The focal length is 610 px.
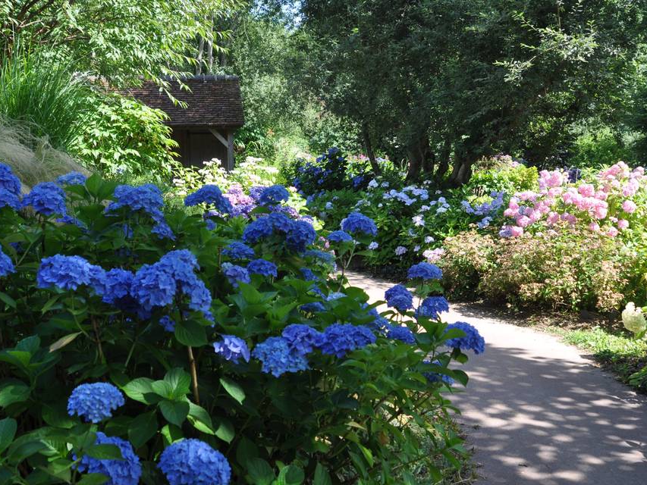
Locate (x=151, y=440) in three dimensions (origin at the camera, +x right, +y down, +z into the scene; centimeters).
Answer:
(-52, 60, 184)

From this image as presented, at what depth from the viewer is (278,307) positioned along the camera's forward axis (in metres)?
1.93

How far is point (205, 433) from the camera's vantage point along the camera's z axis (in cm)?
169

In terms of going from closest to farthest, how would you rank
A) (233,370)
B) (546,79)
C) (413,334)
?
(233,370)
(413,334)
(546,79)

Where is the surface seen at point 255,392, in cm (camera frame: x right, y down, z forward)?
(-20, 44, 177)

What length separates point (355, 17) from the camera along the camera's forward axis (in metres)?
11.7

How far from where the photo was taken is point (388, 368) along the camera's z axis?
1977 millimetres

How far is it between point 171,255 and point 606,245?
612cm

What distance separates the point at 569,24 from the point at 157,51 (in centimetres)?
587

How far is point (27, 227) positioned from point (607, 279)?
5.63 m

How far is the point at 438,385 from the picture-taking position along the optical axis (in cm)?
219

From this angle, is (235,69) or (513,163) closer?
(513,163)

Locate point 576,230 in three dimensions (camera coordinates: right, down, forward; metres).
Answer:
(2.91, -0.13, 7.02)

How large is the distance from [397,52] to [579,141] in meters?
14.1

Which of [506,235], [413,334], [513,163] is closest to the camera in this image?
[413,334]

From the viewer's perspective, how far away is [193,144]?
68.7 feet

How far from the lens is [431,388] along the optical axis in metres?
2.17

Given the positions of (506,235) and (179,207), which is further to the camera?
(506,235)

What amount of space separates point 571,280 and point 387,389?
506 centimetres

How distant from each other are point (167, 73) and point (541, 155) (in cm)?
984

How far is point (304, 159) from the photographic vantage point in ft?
58.0

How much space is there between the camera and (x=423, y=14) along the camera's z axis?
10.1 m
